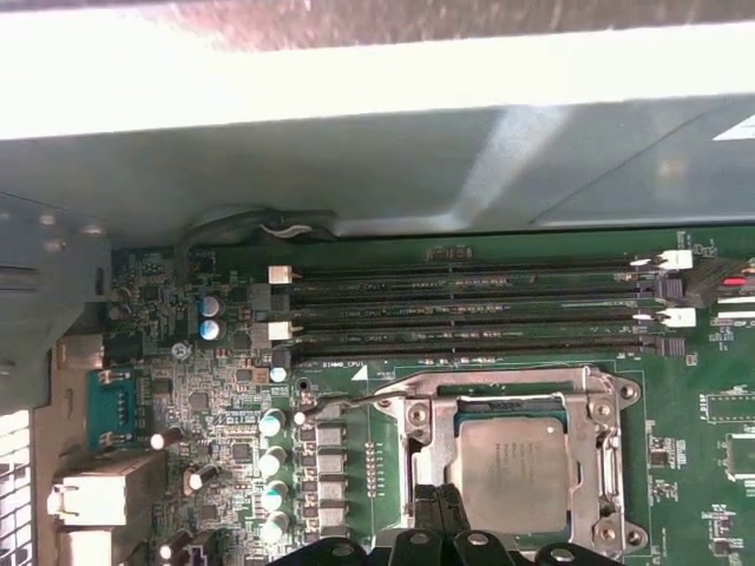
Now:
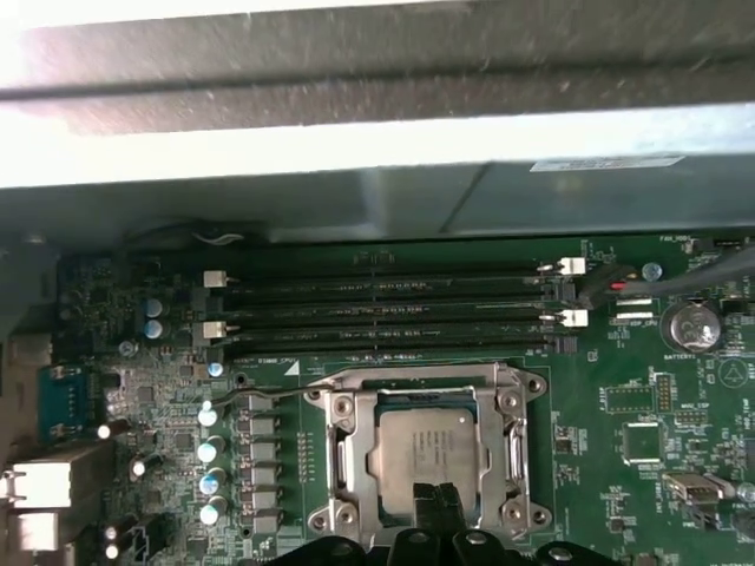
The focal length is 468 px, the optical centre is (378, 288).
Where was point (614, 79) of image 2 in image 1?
out of view
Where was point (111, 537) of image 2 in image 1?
[166, 556]
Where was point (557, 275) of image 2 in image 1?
[654, 270]
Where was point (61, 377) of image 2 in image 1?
[110, 382]
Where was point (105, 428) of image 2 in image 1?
[159, 438]
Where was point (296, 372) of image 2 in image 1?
[364, 376]
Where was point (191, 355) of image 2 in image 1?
[249, 358]
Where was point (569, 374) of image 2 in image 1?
[665, 379]
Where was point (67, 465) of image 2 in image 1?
[122, 479]
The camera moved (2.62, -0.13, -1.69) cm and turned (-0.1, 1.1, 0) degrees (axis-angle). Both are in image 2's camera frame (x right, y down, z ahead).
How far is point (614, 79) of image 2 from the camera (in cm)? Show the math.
In image 1: out of view, so can't triangulate
Estimated depth ~ 5.2 cm
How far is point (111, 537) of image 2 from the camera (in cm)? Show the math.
In image 1: (166, 556)
Lens distortion: small
Corrected for the turn = (166, 556) rotated by (0.1, -1.1, 0) degrees = (155, 557)
Shift in x = 155 - 111 = 44 px
Pixels from centre = 155 - 378 = -223 px
Depth = (focal length * move right - pixels from centre * move ahead) / shift = (468 * 2.62 - (-223) * (-1.69)) / 44 = (1226.16 - 376.87) / 44 = 849.29 / 44 = 19.3 cm
